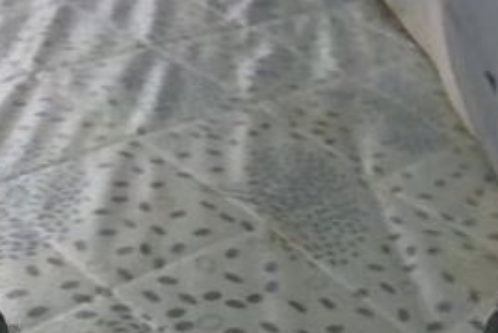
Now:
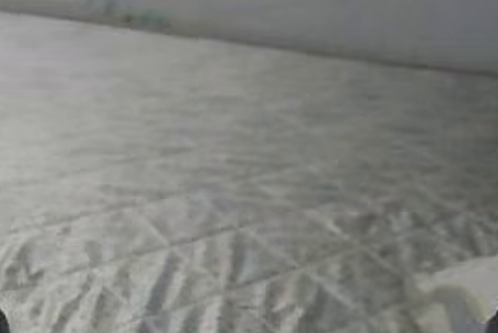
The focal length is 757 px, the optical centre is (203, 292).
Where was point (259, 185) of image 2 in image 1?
out of view
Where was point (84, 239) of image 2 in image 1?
out of view
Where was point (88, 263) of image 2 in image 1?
out of view
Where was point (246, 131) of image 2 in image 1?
out of view
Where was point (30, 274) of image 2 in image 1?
out of view
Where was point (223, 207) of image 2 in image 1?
out of view
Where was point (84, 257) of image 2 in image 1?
out of view
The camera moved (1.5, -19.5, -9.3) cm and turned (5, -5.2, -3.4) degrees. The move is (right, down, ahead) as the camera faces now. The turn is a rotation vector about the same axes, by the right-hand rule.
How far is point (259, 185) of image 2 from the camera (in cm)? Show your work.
Match in image 1: out of view, so can't triangulate
Estimated depth ≈ 91.1 cm
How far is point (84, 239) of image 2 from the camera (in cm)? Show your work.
Match in image 1: out of view, so can't triangulate
Estimated depth ≈ 78.0 cm
